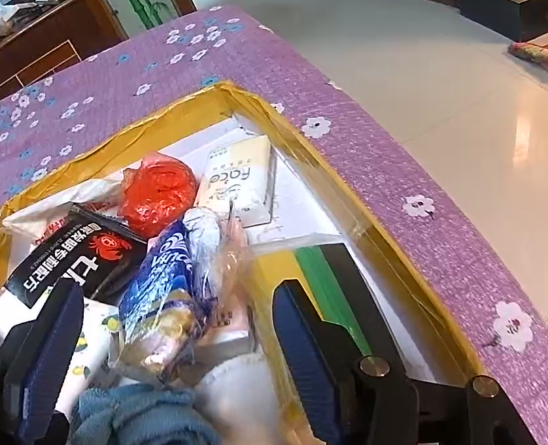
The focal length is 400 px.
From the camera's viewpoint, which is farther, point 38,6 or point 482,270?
point 38,6

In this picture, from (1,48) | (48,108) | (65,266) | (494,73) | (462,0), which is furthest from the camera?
(462,0)

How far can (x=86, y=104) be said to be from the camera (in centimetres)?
50.3

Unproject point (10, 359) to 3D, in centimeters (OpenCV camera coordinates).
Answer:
(-5.5, 3.2, 7.1)

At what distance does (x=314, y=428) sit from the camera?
0.081 m

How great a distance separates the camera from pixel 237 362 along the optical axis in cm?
15.9

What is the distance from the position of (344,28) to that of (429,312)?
2283 millimetres

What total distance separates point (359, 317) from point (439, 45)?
6.330ft

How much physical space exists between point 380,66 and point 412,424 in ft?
6.141

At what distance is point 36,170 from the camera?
41.2 centimetres

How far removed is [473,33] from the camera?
1.686 m

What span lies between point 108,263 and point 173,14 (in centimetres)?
128.6

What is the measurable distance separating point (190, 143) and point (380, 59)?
171.5 cm

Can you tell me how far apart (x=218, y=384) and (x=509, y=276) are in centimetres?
14.8

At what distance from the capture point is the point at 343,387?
3.08 inches

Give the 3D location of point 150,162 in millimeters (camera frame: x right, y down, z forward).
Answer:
(-85, -41, 266)

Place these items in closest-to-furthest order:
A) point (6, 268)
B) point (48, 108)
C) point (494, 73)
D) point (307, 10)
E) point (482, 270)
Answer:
1. point (482, 270)
2. point (6, 268)
3. point (48, 108)
4. point (494, 73)
5. point (307, 10)

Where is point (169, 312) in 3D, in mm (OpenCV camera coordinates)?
(-38, 34, 143)

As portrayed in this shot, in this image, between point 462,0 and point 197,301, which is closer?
point 197,301

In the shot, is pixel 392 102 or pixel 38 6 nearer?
pixel 38 6

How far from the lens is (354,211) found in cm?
18.5

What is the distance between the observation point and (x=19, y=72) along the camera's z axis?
100.7 centimetres

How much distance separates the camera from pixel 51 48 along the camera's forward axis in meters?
1.013
